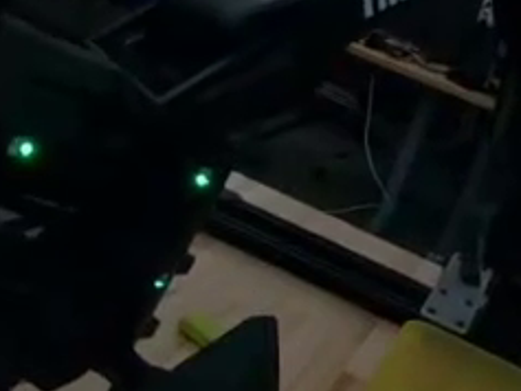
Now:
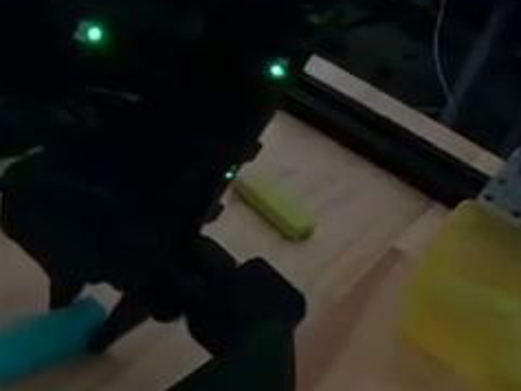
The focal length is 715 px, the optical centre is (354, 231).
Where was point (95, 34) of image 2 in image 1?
moved
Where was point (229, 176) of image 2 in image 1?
moved
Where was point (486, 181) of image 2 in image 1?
[428, 292]
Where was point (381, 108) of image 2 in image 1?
[320, 227]
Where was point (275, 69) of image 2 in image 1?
moved
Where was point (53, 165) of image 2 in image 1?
moved
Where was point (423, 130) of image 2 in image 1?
[362, 245]
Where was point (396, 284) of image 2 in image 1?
out of view
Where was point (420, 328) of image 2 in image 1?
out of view
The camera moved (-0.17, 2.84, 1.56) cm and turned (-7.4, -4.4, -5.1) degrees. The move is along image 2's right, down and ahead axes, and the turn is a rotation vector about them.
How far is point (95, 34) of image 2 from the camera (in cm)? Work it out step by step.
In image 1: it moved, so can't triangulate
Depth: about 25.2 cm
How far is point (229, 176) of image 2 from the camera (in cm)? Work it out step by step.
In image 1: it moved, so can't triangulate
Depth: about 33.6 cm
